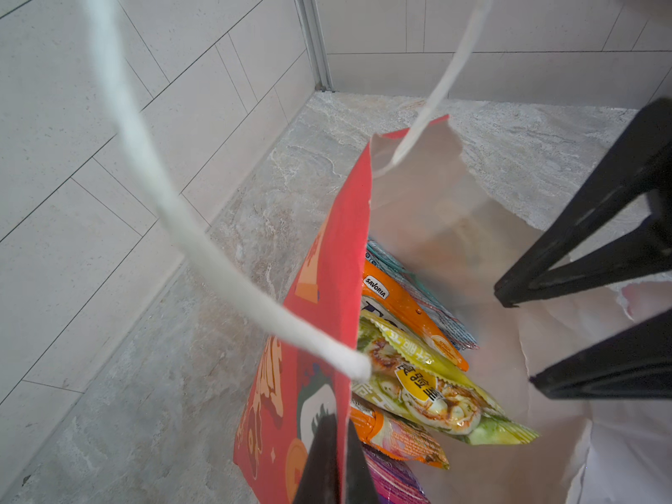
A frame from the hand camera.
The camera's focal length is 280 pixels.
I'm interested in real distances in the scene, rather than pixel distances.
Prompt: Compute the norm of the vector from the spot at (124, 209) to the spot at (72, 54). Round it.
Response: 0.19 metres.

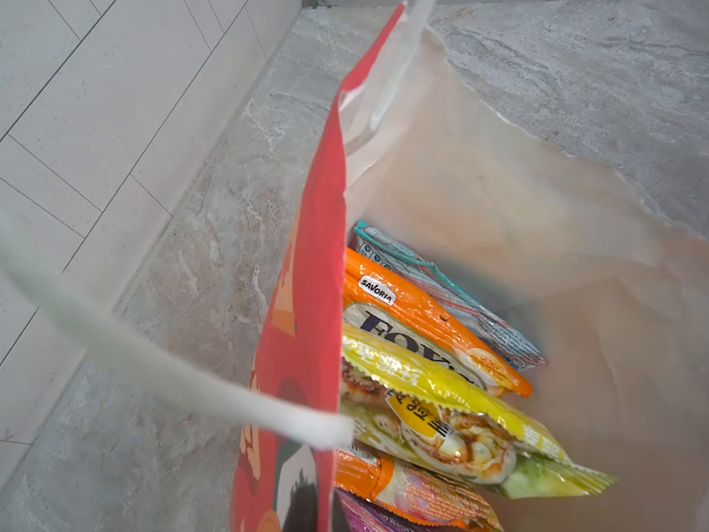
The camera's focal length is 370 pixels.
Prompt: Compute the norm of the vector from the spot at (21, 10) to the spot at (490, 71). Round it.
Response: 0.52 metres.

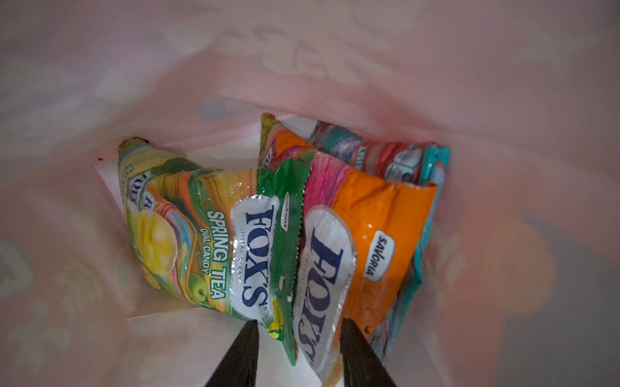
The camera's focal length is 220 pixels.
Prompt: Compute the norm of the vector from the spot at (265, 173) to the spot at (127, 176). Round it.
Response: 0.12 metres.

